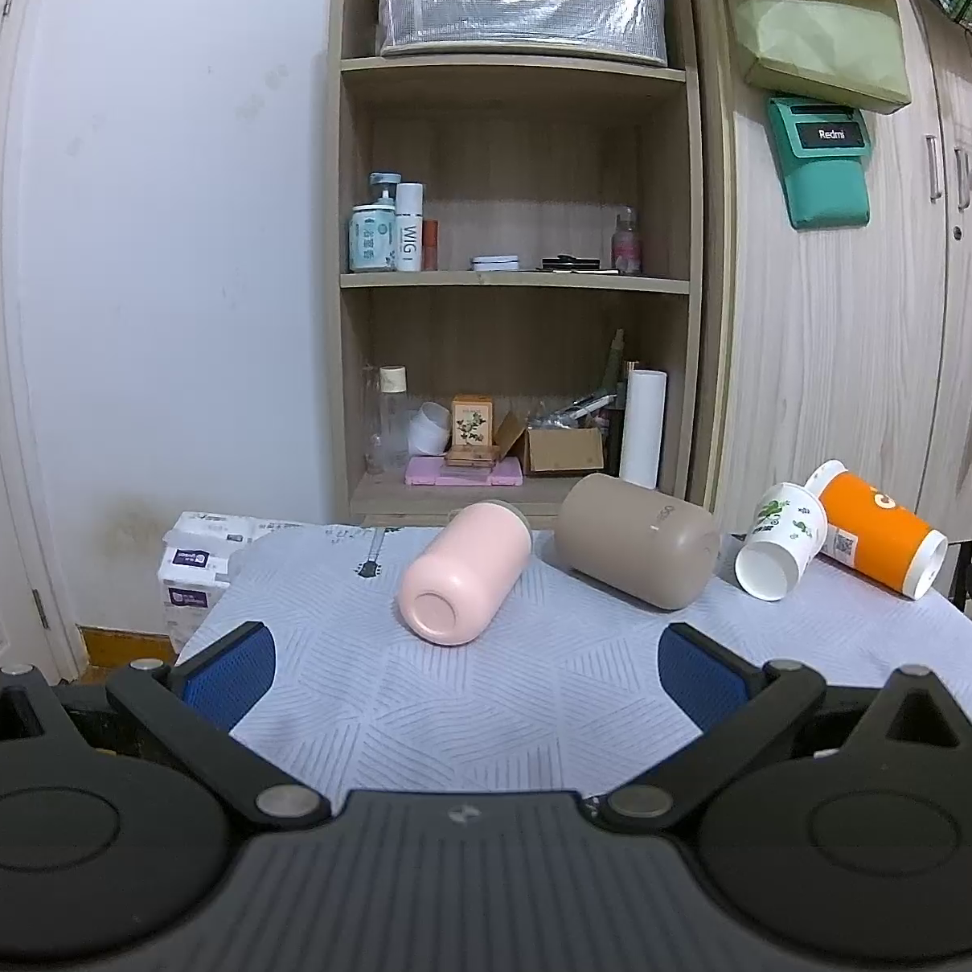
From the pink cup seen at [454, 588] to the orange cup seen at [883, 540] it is 14in.
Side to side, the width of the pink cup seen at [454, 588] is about 2in.
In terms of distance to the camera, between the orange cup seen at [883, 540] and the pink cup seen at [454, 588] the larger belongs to the orange cup.
